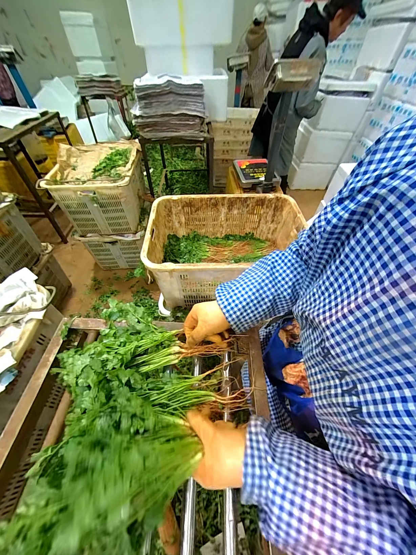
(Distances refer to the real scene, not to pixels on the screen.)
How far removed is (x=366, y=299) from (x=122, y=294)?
5.025 ft

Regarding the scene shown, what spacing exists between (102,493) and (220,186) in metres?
2.749

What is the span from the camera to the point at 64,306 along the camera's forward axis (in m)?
1.418

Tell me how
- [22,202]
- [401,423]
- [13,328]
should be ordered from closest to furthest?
1. [401,423]
2. [13,328]
3. [22,202]

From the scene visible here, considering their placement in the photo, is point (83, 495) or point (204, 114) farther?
point (204, 114)

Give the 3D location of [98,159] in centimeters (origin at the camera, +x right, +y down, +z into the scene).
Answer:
(-73.4, -79.3, 134.7)

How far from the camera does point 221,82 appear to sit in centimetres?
139.5

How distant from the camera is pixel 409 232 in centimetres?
14.4

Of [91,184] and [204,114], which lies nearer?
[91,184]

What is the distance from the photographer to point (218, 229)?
45.03 inches

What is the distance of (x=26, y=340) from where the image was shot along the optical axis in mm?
534

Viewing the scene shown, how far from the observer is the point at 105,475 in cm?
22.8

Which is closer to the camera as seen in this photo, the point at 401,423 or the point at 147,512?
the point at 401,423

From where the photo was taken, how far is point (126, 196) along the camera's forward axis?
1174mm

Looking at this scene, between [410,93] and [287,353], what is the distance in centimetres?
243.9

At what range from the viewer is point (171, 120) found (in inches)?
49.46

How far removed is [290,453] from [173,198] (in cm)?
99.9

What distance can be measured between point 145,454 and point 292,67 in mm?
1521

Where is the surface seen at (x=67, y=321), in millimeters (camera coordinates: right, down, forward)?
(-315, 98, 450)

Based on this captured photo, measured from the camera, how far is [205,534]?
0.731 metres

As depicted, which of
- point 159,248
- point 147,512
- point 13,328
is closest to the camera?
point 147,512

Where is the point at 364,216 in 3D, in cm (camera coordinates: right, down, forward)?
(14.3, -5.6, 18.4)

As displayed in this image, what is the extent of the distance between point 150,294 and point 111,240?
458 mm
